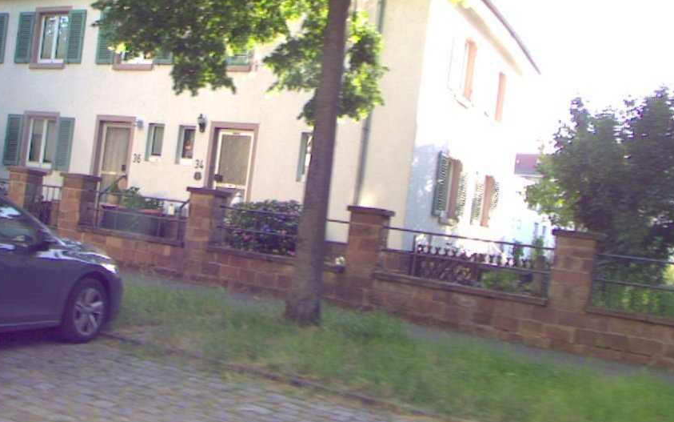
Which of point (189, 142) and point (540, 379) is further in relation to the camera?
point (189, 142)

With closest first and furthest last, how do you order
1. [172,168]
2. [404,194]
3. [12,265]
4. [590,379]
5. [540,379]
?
1. [12,265]
2. [540,379]
3. [590,379]
4. [404,194]
5. [172,168]

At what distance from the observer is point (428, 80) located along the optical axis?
16551 millimetres

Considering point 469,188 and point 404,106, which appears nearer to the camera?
point 404,106

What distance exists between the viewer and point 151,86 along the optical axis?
1895 centimetres

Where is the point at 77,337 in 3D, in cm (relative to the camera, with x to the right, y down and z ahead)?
(-243, 114, 711)

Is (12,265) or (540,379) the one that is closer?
(12,265)

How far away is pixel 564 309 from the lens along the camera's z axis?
11.1 metres

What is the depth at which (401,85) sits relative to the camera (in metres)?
16.4

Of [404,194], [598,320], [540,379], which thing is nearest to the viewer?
[540,379]

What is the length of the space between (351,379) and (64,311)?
265cm

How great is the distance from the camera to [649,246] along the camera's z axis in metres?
13.8

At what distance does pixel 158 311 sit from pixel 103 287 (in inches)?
52.2

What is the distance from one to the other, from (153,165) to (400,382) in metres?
13.2

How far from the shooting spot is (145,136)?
62.0 feet

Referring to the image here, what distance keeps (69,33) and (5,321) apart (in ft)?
50.5

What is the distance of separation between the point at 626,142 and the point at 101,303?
35.1 ft

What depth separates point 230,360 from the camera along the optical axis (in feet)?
23.0

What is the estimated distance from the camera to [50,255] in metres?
6.65

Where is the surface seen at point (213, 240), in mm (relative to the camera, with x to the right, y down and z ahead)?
(-2151, 489, 13464)

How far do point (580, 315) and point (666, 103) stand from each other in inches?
167

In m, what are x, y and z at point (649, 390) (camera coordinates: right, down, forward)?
(2.65, 1.48, 7.19)

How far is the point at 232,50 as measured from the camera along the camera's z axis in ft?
34.6
